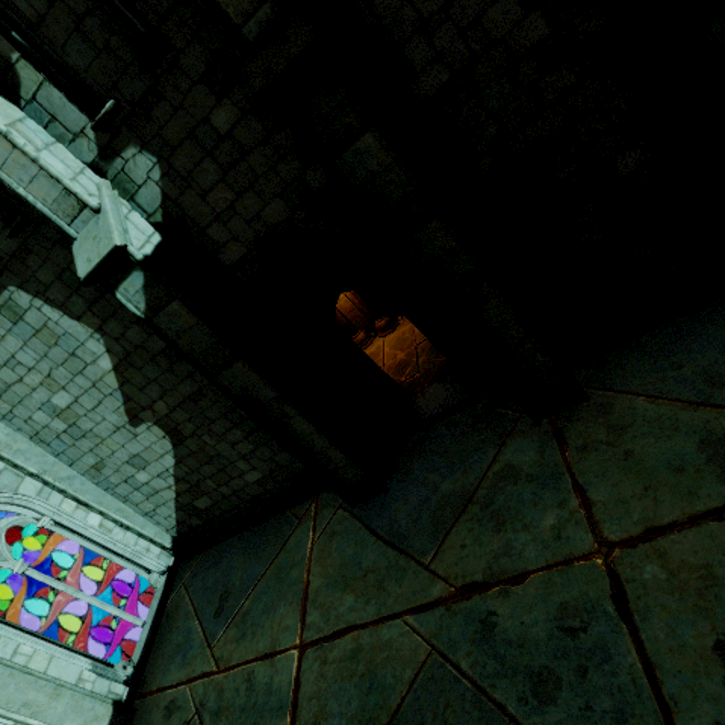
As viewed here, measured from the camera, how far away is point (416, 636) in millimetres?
5941

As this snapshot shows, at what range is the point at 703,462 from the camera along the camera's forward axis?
504 centimetres

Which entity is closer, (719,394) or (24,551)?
(719,394)

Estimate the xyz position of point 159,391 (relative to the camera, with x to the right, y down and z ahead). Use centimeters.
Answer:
(-339, 44, 795)

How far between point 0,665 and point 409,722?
6.16 metres

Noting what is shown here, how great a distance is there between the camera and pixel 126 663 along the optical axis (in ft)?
29.6

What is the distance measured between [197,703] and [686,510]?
7.24 meters

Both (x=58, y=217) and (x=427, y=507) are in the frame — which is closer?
(x=58, y=217)

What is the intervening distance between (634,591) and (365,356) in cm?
436

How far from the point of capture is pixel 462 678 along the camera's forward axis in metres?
5.33

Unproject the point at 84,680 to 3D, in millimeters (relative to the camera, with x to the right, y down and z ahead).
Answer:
(-4656, 5229, 8286)

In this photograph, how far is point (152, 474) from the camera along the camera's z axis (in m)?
9.24

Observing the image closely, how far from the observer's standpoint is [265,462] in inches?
346

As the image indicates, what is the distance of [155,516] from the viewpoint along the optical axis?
10069 millimetres

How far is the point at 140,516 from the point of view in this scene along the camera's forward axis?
10.1 meters

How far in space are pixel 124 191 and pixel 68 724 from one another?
315 inches

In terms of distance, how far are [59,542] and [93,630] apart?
1.70m

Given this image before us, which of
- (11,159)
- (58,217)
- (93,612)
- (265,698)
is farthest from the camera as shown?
(93,612)

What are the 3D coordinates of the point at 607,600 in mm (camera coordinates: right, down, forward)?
(2295, 2213, 4883)

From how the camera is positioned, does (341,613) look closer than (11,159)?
No

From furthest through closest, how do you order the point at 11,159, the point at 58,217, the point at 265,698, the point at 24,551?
the point at 24,551
the point at 265,698
the point at 58,217
the point at 11,159

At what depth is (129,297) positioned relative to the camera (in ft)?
19.8

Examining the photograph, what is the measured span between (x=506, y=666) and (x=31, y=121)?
7.91 metres
